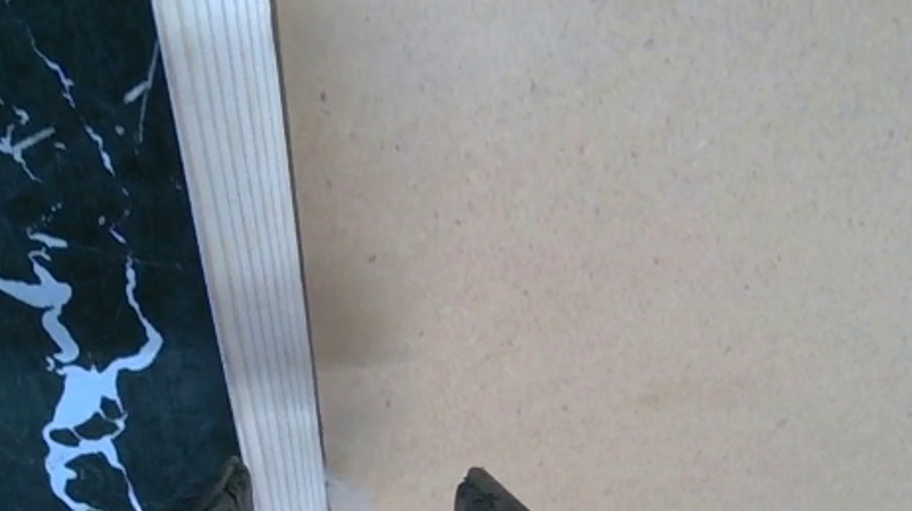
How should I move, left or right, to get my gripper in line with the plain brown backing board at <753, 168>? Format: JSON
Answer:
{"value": "right"}
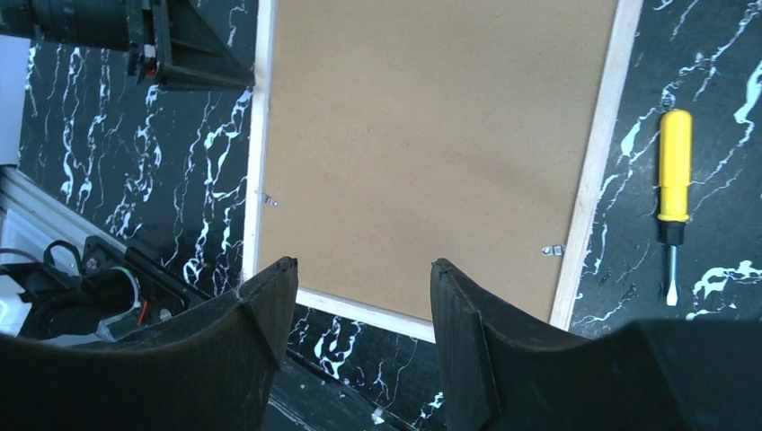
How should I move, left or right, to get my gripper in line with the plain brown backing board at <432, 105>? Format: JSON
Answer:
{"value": "right"}
